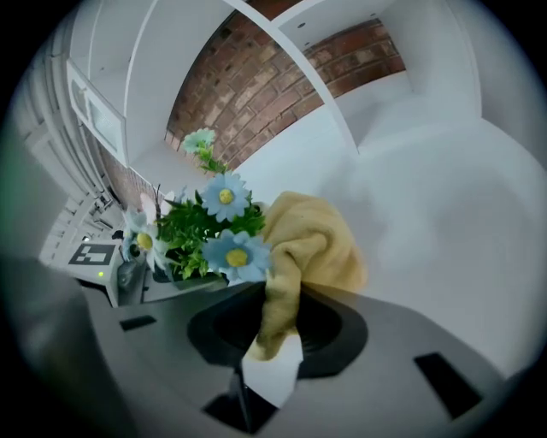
In this photo, of the crumpled yellow fabric cloth at (309, 246) and the spot at pixel (163, 163), the more distant one is the spot at pixel (163, 163).
The distance from the camera to the spot at pixel (268, 145) comes out to 47 cm.
The camera sees the spot at pixel (392, 176) at a depth of 14 cm.
A string stretched from the spot at pixel (381, 252) to the crumpled yellow fabric cloth at (309, 246) would measure 8 cm.
From where the picture was taken, the spot at pixel (261, 127) is about 48 cm away.
As the crow flies, the spot at pixel (268, 145) to the spot at pixel (163, 163) is 56 cm.
